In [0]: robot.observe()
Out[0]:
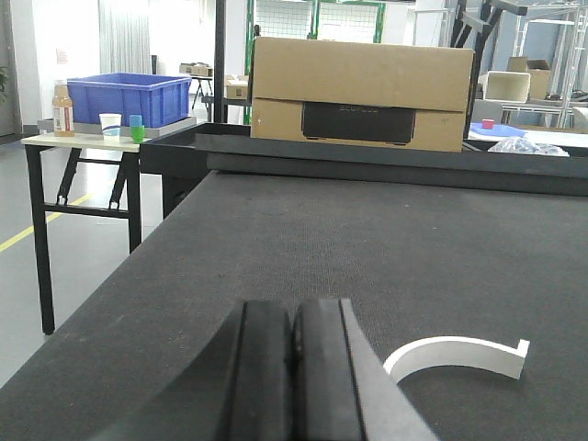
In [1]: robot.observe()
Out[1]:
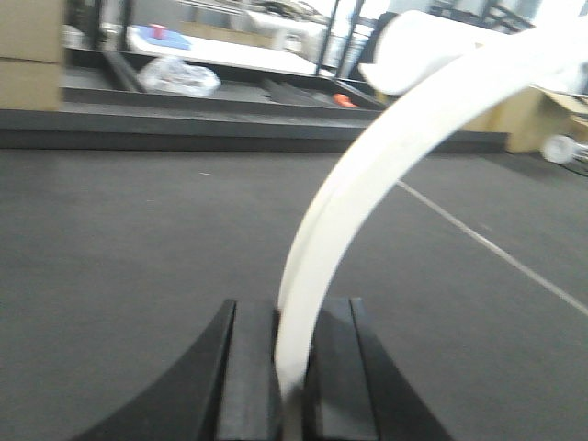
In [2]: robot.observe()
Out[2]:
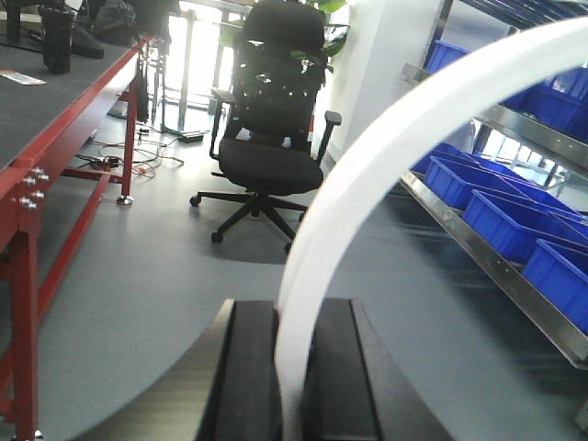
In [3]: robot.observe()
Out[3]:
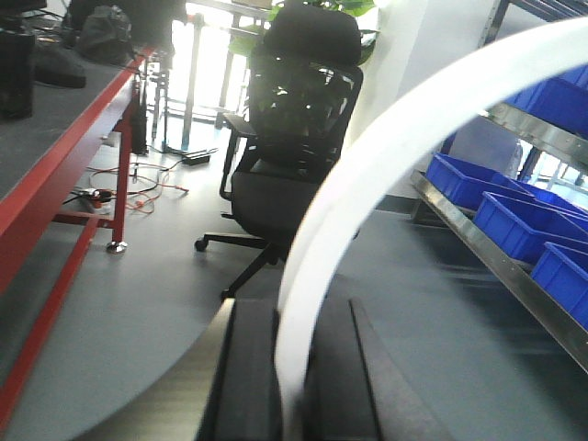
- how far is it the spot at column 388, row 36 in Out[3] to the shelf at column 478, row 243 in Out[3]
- 135.0 centimetres.
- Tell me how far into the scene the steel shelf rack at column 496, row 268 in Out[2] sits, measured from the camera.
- 183.9 centimetres.
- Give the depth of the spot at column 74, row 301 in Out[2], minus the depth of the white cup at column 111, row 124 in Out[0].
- 22.0 centimetres.
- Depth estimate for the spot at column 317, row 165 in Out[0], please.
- 100.7 centimetres.
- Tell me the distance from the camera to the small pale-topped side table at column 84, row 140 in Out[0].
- 144.0 centimetres.
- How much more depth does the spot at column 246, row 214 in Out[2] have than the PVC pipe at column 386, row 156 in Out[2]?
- 220.4 centimetres.
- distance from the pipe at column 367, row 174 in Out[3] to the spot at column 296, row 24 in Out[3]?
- 188.9 centimetres.
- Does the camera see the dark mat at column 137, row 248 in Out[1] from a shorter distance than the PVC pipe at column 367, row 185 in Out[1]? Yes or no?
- No.
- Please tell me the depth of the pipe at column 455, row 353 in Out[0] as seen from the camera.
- 37.8 centimetres.
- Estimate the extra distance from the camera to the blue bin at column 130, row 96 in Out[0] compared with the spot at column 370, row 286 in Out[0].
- 95.9 centimetres.
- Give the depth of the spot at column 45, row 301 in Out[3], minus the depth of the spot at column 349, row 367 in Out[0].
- 148.9 centimetres.
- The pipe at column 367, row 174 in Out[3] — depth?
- 8.2 centimetres.
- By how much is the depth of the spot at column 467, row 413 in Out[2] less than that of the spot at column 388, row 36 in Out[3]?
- 114.0 centimetres.
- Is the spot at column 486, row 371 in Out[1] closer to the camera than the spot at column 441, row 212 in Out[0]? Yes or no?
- Yes.
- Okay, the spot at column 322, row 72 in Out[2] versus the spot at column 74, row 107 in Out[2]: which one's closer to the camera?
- The spot at column 74, row 107 in Out[2].
